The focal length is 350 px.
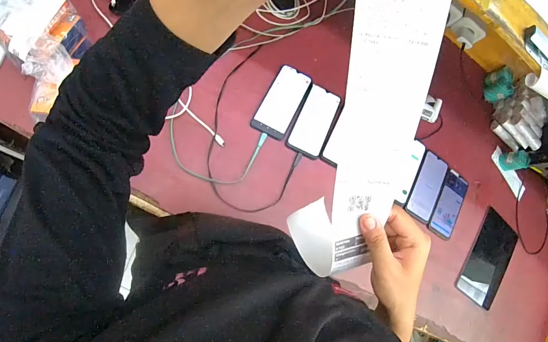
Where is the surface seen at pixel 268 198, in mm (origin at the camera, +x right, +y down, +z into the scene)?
(-10, 55, 680)

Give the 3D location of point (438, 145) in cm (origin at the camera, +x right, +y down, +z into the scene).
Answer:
(41.1, -7.7, 79.9)

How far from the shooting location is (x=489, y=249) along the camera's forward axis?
0.811 metres

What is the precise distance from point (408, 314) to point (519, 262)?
2.637 ft

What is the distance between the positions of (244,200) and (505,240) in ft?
2.474

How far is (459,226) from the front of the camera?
78.5 cm

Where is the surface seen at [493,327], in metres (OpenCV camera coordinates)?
(0.643, 0.431, 0.774)

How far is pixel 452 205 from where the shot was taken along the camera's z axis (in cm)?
78.0

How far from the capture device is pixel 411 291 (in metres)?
0.304

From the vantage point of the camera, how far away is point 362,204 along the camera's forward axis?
0.303m

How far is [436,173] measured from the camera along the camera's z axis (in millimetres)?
783

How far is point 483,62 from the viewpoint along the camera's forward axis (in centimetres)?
87.3

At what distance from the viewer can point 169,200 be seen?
650 mm

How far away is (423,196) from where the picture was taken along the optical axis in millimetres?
763
